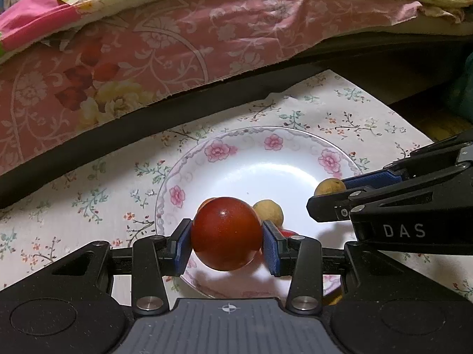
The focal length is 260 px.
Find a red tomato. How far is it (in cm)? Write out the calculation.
Position in the image: (226, 238)
Edges: (226, 196), (226, 271)
Size in the image = 271 − 196 = 75 px
Real size ≈ 3.9 cm
Depth = focal length × real size / size in the image = 260 × 3.9 / 75 = 13.5 cm
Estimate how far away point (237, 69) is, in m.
0.315
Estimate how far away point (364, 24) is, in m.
0.359
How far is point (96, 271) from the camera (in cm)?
7.2
